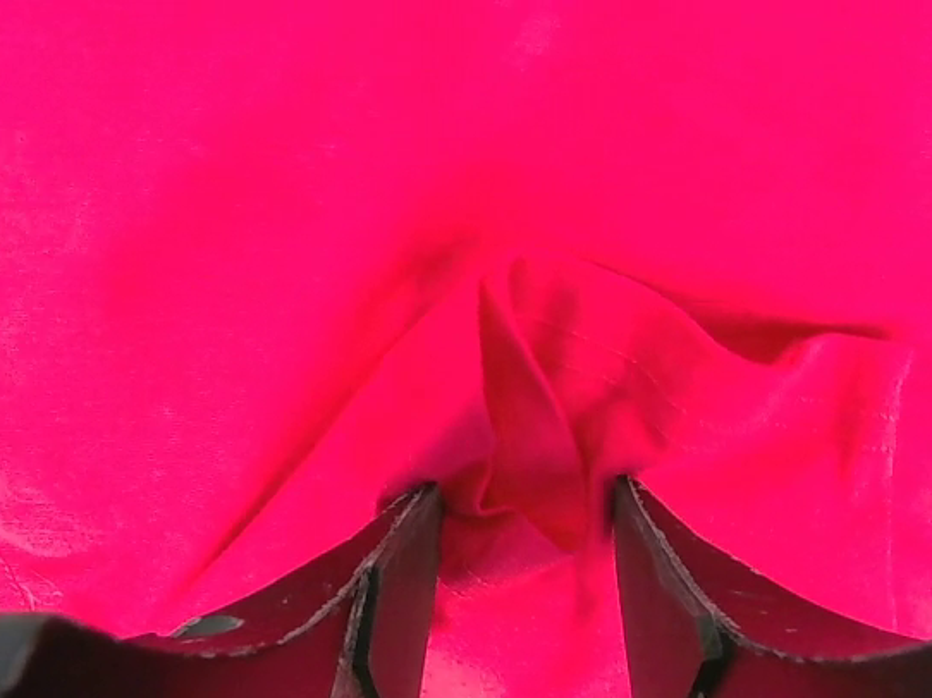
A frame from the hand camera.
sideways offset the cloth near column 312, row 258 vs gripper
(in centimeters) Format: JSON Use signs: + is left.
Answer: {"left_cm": 4.5}
